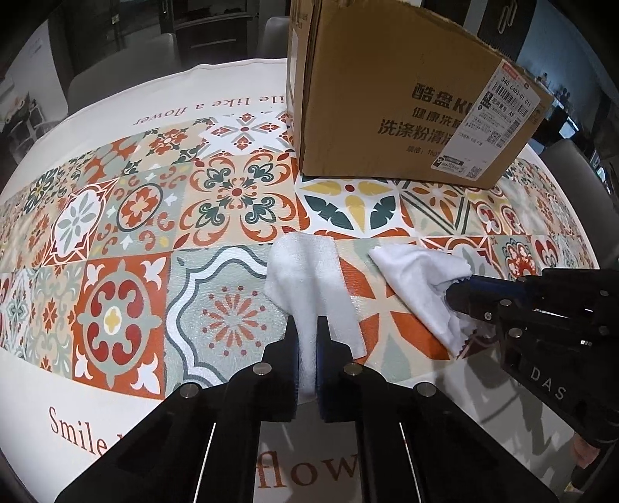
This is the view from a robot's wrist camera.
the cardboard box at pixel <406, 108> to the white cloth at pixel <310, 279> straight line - 5.1 inches.
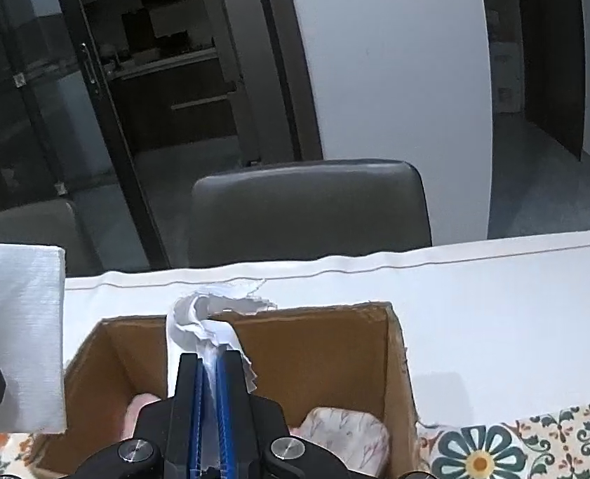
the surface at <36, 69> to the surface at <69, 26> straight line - 9.7 inches.
